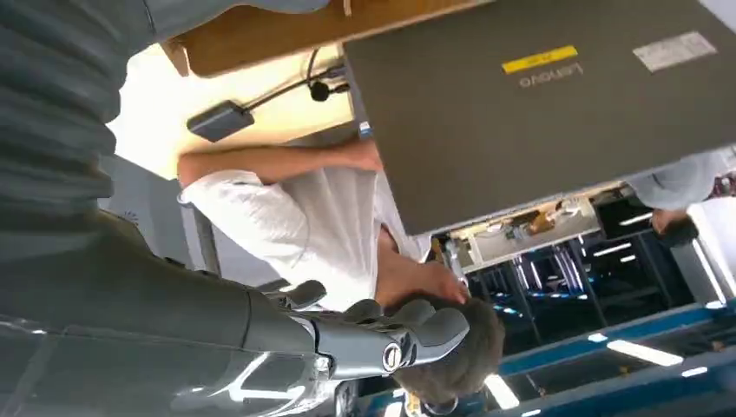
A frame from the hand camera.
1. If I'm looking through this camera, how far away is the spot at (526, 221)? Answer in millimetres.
2552
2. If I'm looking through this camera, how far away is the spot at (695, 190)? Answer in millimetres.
1656
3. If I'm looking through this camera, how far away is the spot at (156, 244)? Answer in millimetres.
1346
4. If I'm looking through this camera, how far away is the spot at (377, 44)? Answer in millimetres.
397
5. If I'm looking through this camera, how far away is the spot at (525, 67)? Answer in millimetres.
355
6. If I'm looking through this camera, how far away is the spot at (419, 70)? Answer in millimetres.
373
